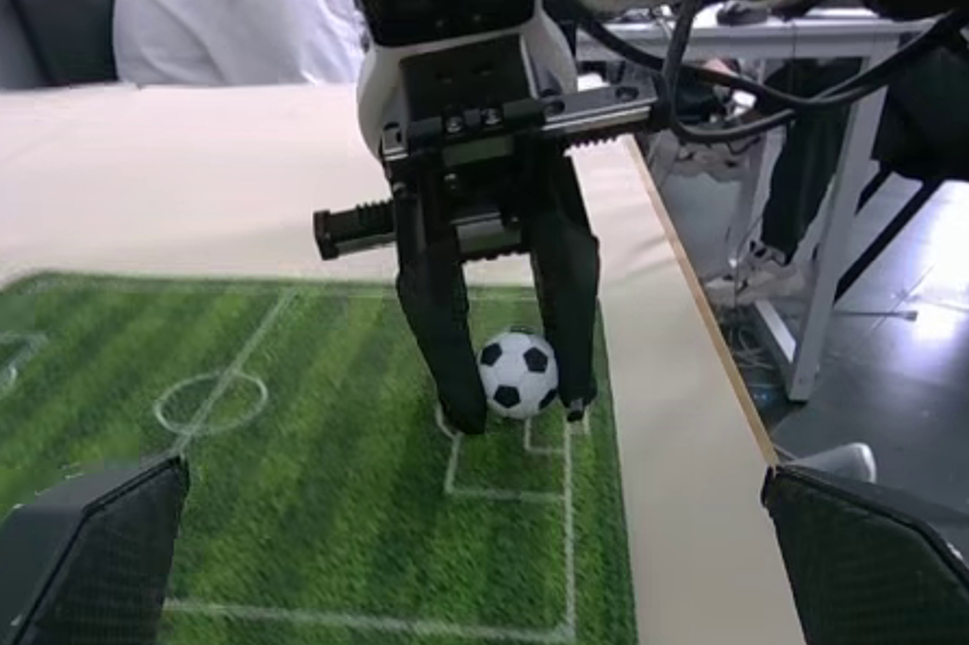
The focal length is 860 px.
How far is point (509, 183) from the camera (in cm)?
22.9
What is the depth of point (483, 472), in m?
0.217
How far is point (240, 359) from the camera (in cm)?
27.9
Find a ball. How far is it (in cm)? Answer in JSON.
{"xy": [520, 376], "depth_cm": 23.0}
